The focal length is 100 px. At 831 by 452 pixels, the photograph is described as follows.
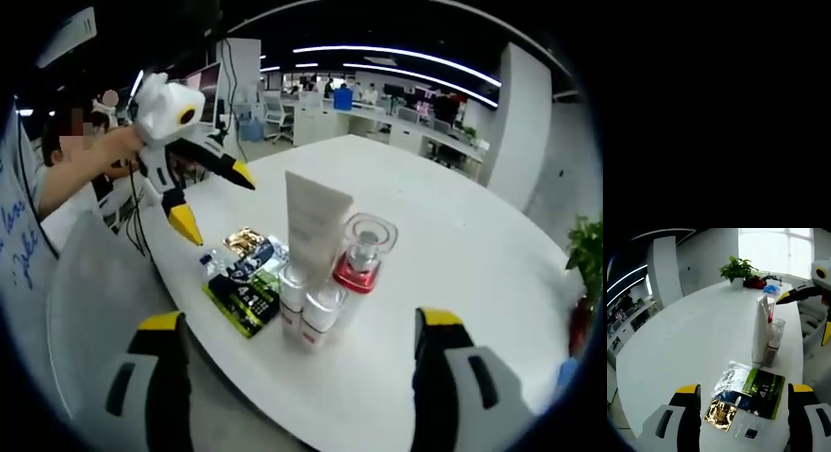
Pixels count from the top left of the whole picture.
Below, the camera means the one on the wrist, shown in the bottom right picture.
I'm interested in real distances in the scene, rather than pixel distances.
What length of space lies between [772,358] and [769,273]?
166.5cm

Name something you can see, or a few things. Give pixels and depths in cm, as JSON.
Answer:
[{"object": "gold foil packet", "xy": [720, 413], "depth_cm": 17.5}]

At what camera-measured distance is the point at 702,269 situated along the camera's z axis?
7.418 feet

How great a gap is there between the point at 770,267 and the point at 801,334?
2.124 metres

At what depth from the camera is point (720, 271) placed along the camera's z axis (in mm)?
890

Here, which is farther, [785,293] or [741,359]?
[741,359]

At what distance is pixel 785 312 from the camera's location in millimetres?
436

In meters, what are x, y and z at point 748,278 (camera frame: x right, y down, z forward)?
(0.280, -0.670, 0.880)

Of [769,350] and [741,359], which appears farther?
[741,359]

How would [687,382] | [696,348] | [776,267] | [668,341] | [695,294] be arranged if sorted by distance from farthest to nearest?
[776,267] → [695,294] → [668,341] → [696,348] → [687,382]

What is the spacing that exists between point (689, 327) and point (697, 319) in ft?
0.240

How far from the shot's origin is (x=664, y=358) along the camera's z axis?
0.349 metres

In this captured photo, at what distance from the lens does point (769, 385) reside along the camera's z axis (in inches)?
7.72

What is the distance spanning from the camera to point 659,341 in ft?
1.463

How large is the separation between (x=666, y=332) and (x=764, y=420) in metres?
0.557

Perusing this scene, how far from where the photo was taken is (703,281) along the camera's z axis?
8.316 feet

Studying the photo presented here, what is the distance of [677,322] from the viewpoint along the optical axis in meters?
0.555

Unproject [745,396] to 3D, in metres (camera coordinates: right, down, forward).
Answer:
(0.055, 0.129, 0.192)
